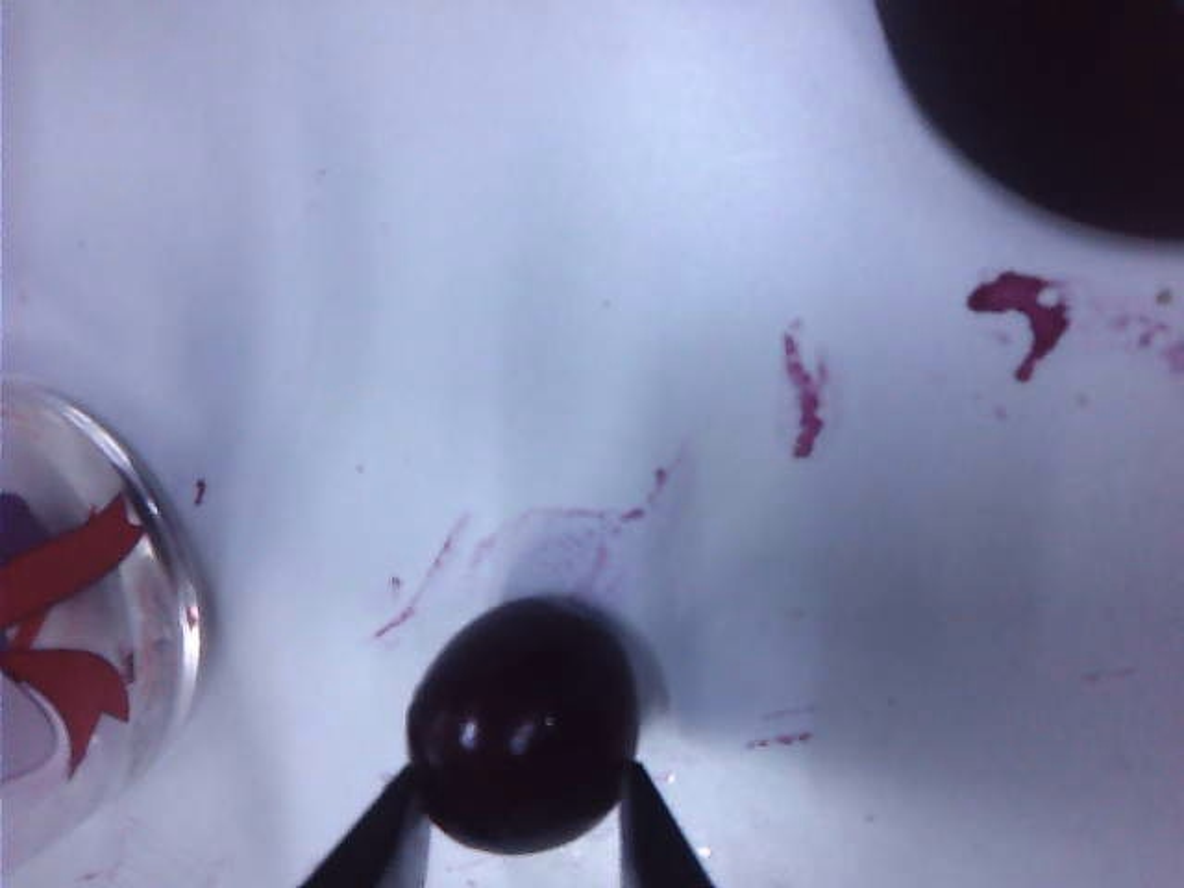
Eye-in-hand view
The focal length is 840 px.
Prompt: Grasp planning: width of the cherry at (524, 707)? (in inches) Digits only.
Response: 1.1

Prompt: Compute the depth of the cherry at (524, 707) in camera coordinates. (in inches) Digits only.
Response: 3.8

